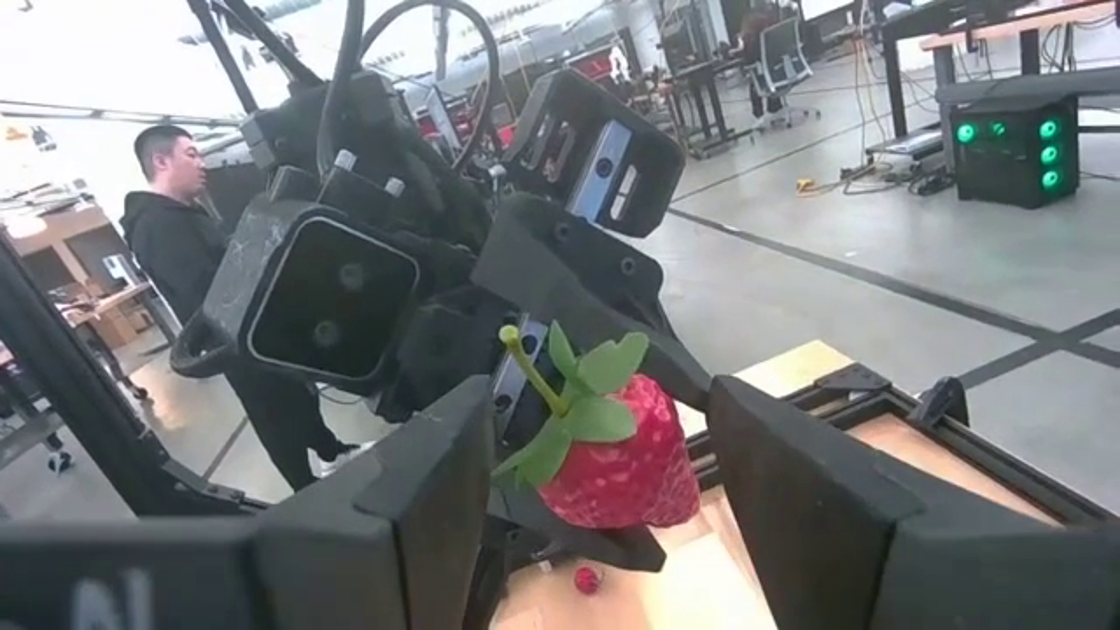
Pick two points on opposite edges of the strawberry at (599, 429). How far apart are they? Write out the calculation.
Physical size ≈ 3.5 cm
Endpoints: (595, 528), (604, 346)
Size in the image = sqrt((604 - 595)^2 + (528 - 346)^2) = 182 px
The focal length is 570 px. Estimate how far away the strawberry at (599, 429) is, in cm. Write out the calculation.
Depth = focal length * physical size / size in the image = 570 * 3.5 / 182 = 11.0 cm
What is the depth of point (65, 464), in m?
3.550
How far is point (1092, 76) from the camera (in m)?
2.491
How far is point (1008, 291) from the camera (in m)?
2.168
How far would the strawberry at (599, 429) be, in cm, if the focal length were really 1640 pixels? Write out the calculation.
Depth = focal length * physical size / size in the image = 1640 * 3.5 / 182 = 31.5 cm
